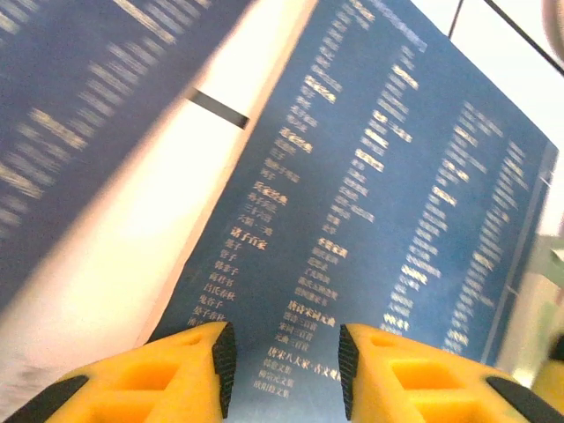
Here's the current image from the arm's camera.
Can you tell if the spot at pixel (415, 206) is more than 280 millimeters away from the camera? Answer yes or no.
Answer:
no
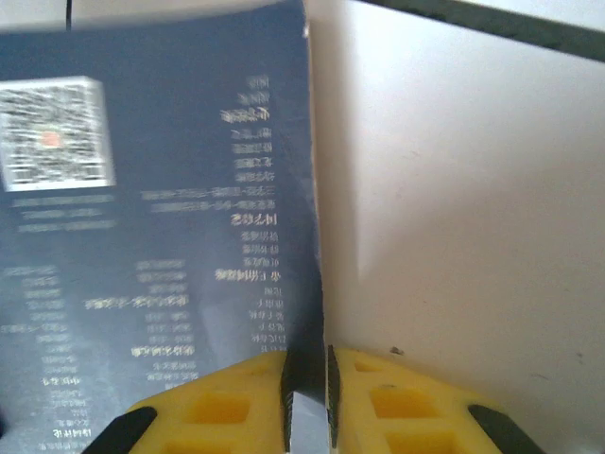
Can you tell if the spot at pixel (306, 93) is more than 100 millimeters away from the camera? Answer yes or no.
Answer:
no
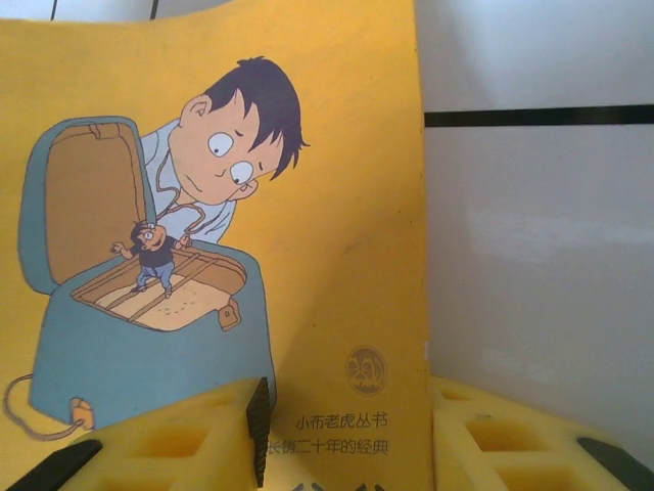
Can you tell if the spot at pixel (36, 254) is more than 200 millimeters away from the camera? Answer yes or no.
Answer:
no
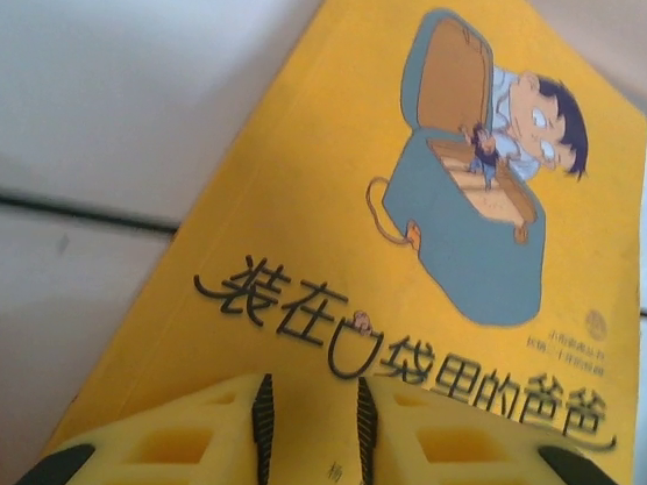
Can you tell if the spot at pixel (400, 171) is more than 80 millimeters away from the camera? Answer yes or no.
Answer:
yes
